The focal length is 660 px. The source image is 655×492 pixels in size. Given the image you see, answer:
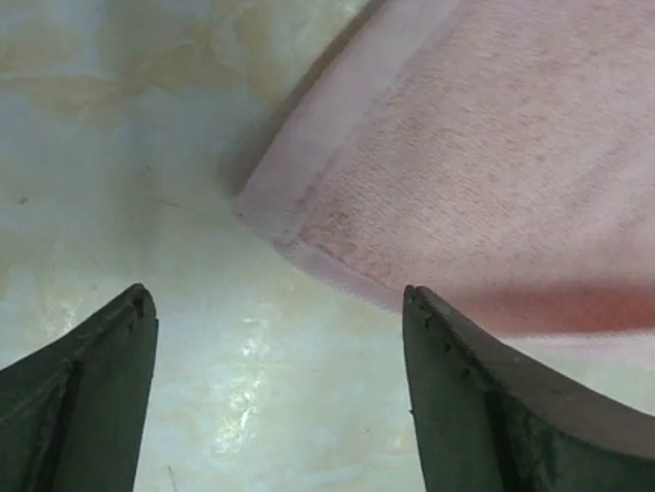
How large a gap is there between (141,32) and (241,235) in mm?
55

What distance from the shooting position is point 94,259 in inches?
5.96

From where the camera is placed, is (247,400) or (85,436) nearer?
(85,436)

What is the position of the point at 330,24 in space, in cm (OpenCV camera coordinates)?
(0.0, -4.6, 13.5)

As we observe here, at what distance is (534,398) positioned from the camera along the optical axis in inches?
3.43

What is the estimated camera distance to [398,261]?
0.180 metres

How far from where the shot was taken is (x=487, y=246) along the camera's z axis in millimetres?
186

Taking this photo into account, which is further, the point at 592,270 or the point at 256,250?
the point at 592,270

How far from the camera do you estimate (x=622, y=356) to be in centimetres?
23.1

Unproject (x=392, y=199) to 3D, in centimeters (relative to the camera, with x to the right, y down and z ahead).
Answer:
(1.6, -1.2, 16.7)

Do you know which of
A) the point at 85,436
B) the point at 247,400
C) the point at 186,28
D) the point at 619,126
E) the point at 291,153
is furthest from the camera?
the point at 247,400

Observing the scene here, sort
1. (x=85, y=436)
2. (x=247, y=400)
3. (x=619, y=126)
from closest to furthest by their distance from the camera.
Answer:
(x=85, y=436), (x=619, y=126), (x=247, y=400)

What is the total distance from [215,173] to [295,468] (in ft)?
0.390

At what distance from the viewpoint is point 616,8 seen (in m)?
0.153

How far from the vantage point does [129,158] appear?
0.456 feet

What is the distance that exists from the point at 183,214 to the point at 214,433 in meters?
0.081

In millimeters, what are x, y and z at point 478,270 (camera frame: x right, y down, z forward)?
(43, 7, 192)

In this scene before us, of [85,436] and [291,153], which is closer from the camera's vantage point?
[85,436]

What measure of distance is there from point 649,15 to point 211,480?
18.2 cm

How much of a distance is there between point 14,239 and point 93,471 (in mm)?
69

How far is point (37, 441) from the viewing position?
0.073 metres

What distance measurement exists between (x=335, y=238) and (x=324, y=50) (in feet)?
0.164

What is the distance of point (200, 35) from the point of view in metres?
0.128
